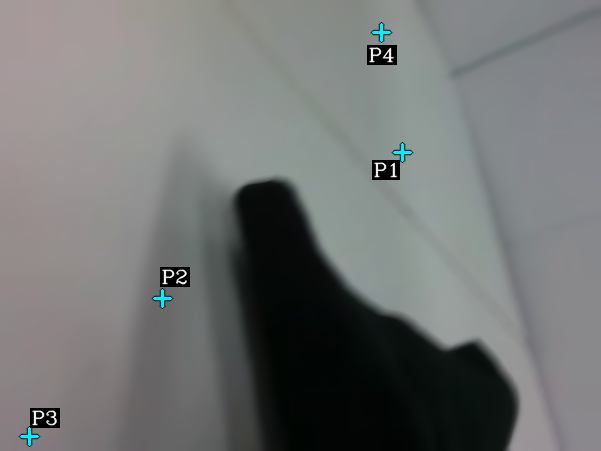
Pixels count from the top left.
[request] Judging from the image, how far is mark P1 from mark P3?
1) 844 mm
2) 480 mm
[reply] 2)
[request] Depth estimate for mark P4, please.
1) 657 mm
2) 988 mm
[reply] 1)
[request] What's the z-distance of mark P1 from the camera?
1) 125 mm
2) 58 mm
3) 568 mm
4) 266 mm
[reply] 3)
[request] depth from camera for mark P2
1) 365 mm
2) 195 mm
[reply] 2)
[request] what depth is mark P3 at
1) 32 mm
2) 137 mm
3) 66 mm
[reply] 2)
